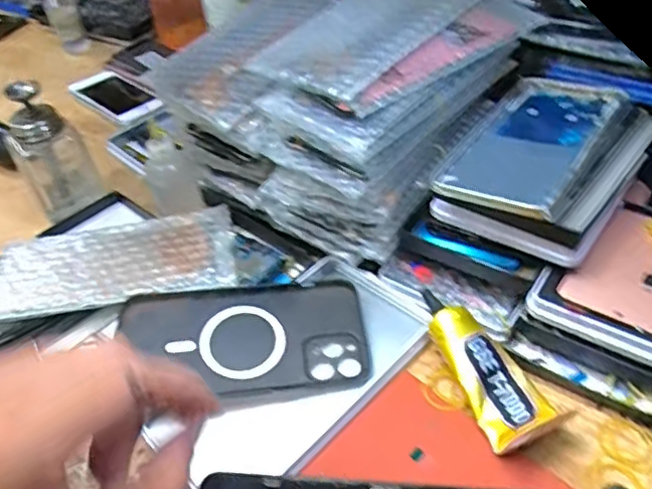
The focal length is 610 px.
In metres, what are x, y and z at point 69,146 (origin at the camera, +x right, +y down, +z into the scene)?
(-0.211, -0.081, 0.505)

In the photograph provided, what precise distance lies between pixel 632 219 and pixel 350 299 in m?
0.20

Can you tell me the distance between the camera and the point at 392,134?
37.8cm

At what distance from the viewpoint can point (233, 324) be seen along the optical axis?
0.42 meters

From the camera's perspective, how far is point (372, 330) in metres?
0.42

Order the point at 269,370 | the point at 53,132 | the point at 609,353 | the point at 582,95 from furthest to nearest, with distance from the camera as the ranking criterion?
the point at 53,132, the point at 582,95, the point at 269,370, the point at 609,353

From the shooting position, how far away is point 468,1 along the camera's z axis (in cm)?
43.0

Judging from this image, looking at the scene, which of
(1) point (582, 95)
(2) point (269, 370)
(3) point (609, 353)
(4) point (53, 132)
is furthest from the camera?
(4) point (53, 132)

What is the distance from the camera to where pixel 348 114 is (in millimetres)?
372

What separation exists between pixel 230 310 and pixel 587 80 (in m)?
0.30

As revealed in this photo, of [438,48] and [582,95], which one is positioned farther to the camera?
[582,95]

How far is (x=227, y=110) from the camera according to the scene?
16.61 inches

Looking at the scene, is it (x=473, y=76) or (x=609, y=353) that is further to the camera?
(x=473, y=76)

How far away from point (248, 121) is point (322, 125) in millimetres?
79

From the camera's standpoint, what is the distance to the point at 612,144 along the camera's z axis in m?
0.40

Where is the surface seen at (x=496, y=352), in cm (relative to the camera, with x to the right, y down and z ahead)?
(10.4, 6.6, 37.5)

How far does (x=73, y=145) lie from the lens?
1.663 ft

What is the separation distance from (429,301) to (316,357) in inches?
3.36

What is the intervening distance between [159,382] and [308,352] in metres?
0.20

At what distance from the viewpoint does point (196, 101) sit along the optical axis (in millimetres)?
424

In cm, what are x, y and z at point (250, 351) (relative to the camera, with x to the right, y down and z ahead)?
(-5.0, 7.0, 40.4)

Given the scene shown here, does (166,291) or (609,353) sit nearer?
(609,353)

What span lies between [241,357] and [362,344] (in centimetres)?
8.1
